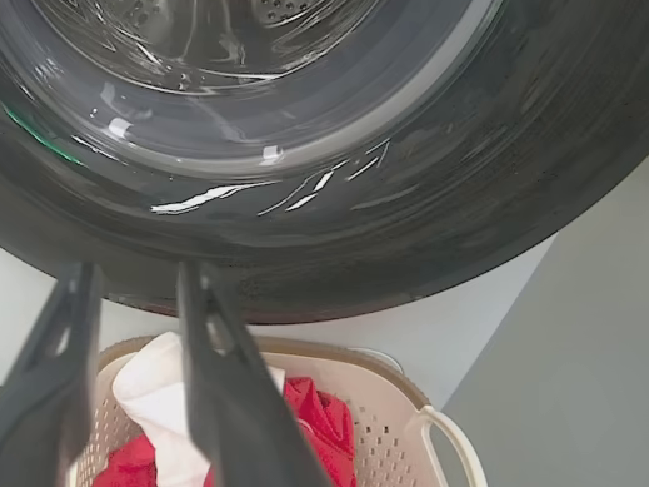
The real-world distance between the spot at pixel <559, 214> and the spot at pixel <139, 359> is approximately 30.9 centimeters.
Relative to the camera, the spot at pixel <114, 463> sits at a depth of 47.8 centimeters.
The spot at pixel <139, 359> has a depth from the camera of 48.4 centimeters.
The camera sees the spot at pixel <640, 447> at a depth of 77.6 centimeters.
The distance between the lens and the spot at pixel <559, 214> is 39.6 centimeters.
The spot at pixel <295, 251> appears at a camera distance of 42.8 centimeters.
